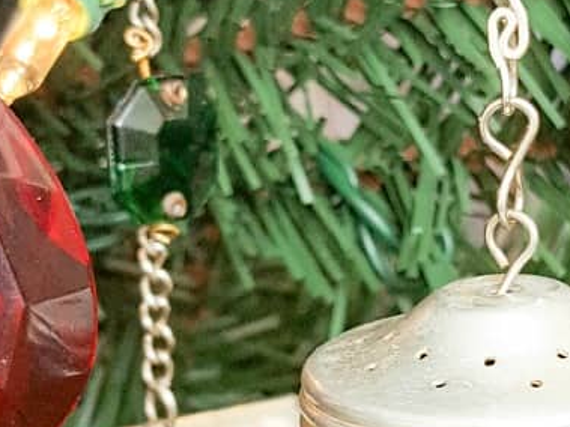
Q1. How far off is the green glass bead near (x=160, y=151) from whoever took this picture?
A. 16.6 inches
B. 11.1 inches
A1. B

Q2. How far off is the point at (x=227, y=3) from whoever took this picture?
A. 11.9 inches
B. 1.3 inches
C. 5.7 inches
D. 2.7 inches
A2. A

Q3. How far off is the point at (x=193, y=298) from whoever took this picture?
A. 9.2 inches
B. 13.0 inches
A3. B

